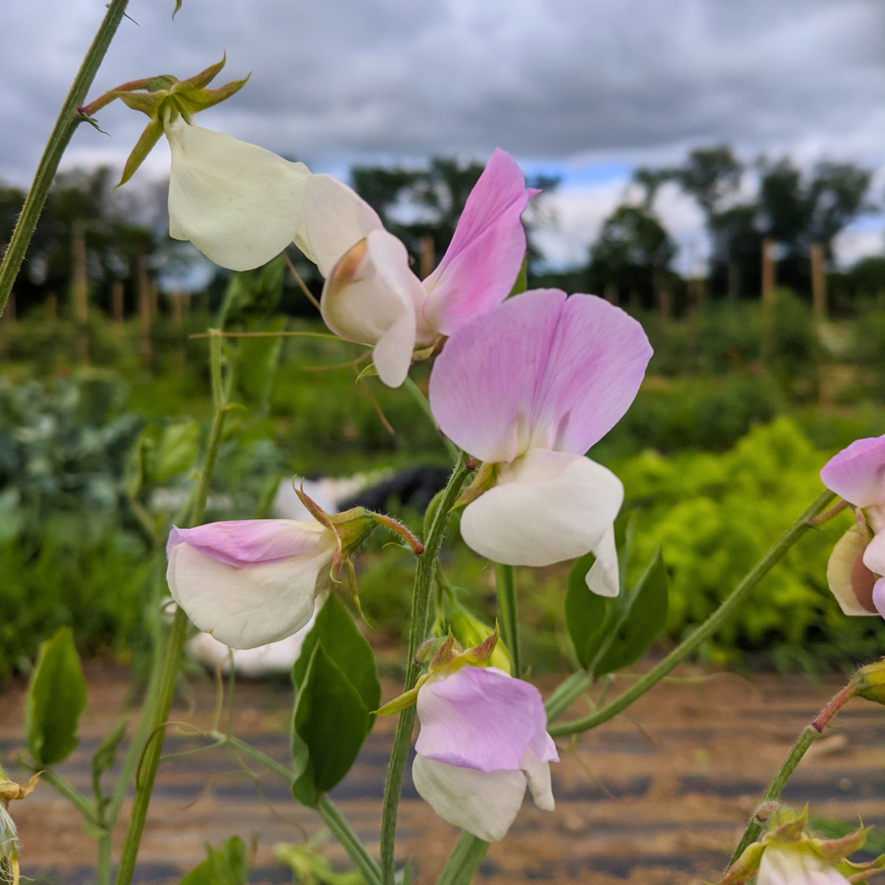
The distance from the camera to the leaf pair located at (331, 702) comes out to 16.3 cm.
